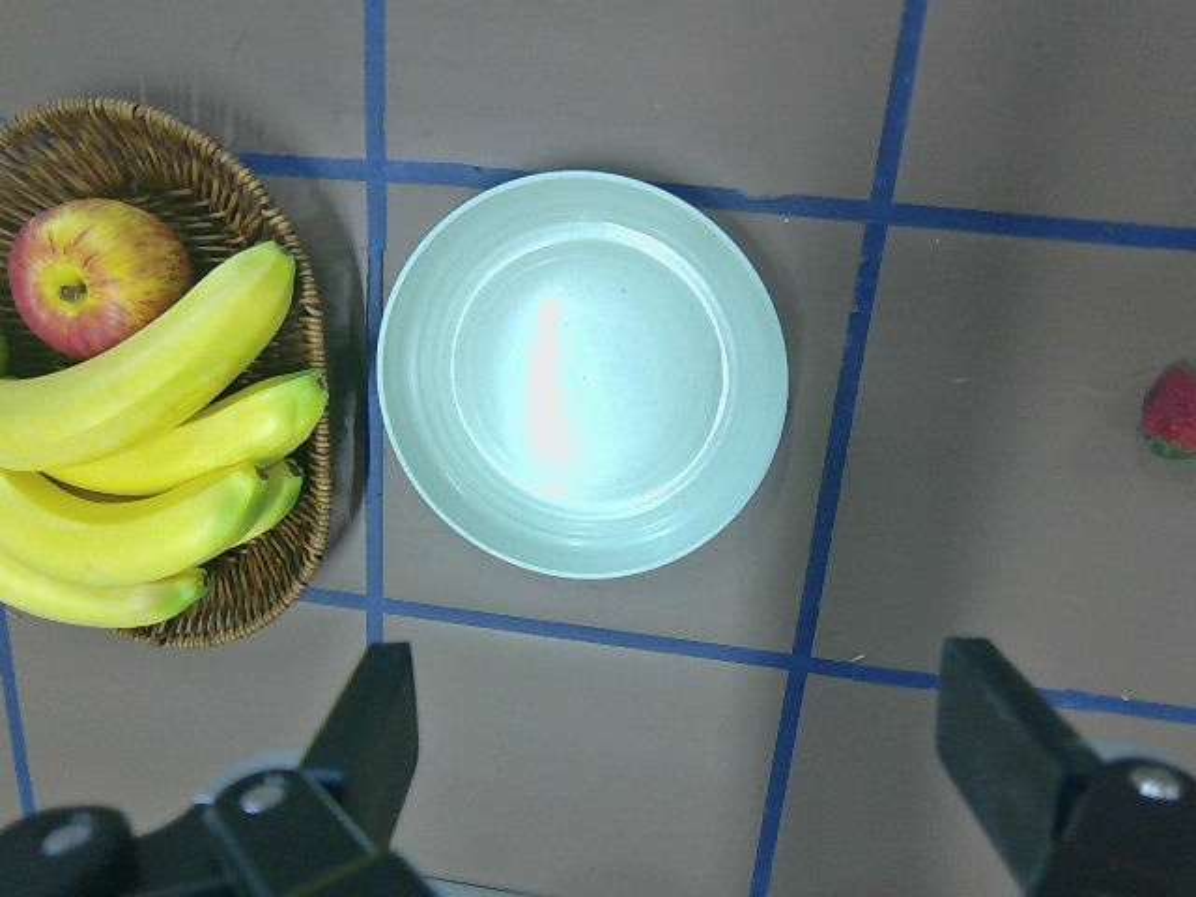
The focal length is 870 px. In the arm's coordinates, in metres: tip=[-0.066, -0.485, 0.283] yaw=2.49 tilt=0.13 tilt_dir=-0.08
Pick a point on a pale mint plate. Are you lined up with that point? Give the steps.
Pale mint plate: pixel (583, 374)
Where the gripper would land: (712, 370)
Gap right in the image ≈ -0.063 m
Gap up in the image ≈ -0.003 m
Image right, in the arm's axes = (cos(yaw), sin(yaw)) = (cos(2.49), sin(2.49)) = (-0.795, 0.606)
Image up, in the arm's axes = (-sin(yaw), cos(yaw)) = (-0.606, -0.795)
Move = gap right · image right + gap up · image up = -0.063 · (-0.795, 0.606) + (-0.003) · (-0.606, -0.795) = (0.052, -0.036) m
New position = tip + move = (-0.066, -0.485) + (0.052, -0.036) = (-0.014, -0.521) m
Distance to move = √(0.052² + (-0.036)²) = 0.063 m
Lined up (within 0.02 m)? 0.063 ≥ 0.02, so no
